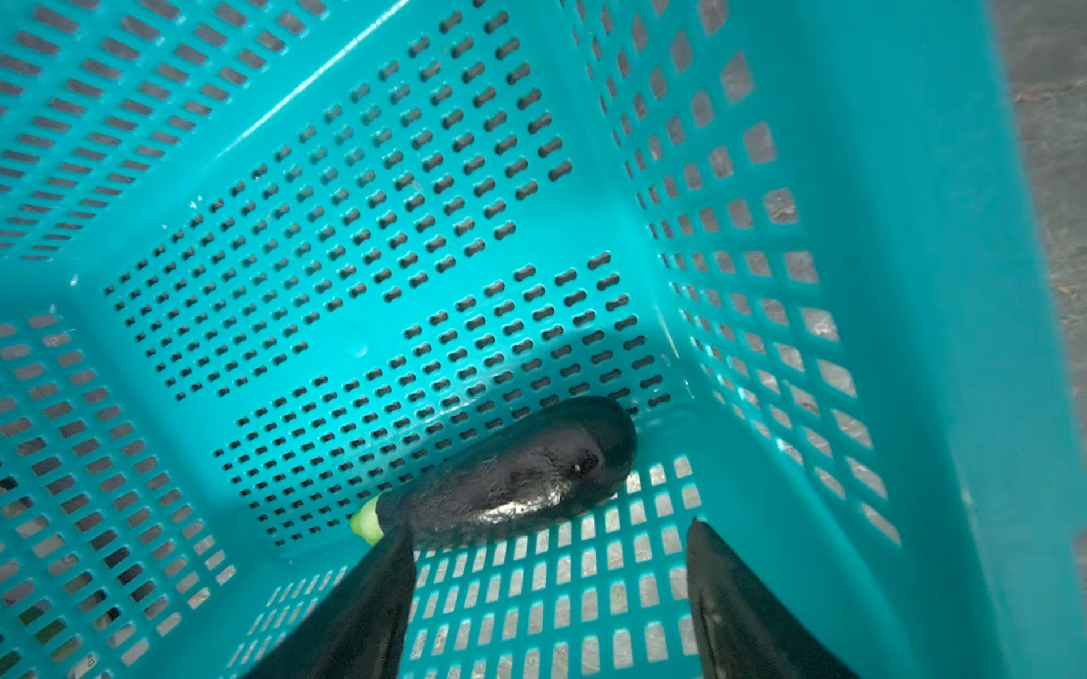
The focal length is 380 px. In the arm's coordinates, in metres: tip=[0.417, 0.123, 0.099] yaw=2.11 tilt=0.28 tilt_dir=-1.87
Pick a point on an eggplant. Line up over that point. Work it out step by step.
Eggplant: at (552, 465)
Spot straight below the gripper: (571, 430)
Error right in the image ≈ -0.006 m
Error up in the image ≈ -0.010 m
Image right, in the arm's axes = (cos(yaw), sin(yaw)) = (cos(2.11), sin(2.11)) = (-0.513, 0.858)
Image up, in the arm's axes = (-sin(yaw), cos(yaw)) = (-0.858, -0.513)
Move = error right · image right + error up · image up = -0.006 · (-0.513, 0.858) + (-0.010) · (-0.858, -0.513) = (0.012, 0.000) m
Target = tip + move = (0.417, 0.123) + (0.012, 0.000) = (0.429, 0.123) m
Length of the move = √(0.012² + 0.000²) = 0.012 m
Lined up before moving (within 0.02 m)? 0.012 < 0.02, so yes
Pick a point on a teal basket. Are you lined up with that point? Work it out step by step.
Teal basket: at (360, 227)
Spot straight below the gripper: (571, 430)
Error right in the image ≈ -0.099 m
Error up in the image ≈ 0.068 m
Image right, in the arm's axes = (cos(yaw), sin(yaw)) = (cos(2.11), sin(2.11)) = (-0.513, 0.858)
Image up, in the arm's axes = (-sin(yaw), cos(yaw)) = (-0.858, -0.513)
Move = error right · image right + error up · image up = -0.099 · (-0.513, 0.858) + 0.068 · (-0.858, -0.513) = (-0.008, -0.120) m
Target = tip + move = (0.417, 0.123) + (-0.008, -0.120) = (0.409, 0.003) m
Length of the move = √((-0.008)² + (-0.120)²) = 0.120 m
Lined up (within 0.02 m)? 0.120 ≥ 0.02, so no
